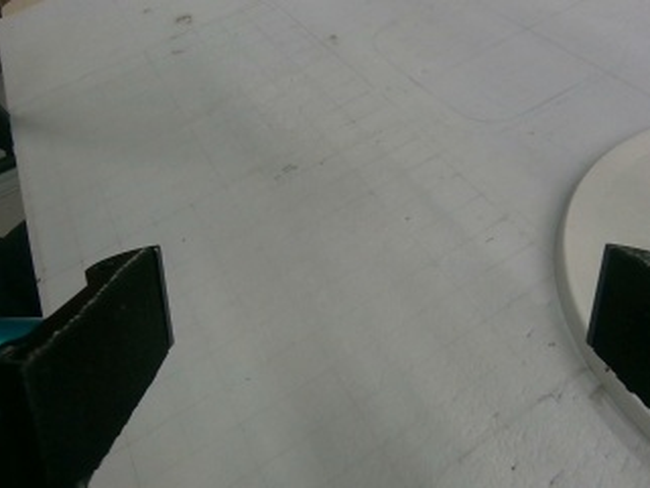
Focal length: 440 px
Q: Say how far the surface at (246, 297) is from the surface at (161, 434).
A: approximately 73 mm
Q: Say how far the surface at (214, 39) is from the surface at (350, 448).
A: approximately 346 mm
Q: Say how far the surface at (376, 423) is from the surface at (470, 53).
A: approximately 263 mm
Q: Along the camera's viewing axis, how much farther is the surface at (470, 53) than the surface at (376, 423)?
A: approximately 131 mm
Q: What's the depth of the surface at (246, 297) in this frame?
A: approximately 229 mm
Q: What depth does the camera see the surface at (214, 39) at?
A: approximately 382 mm
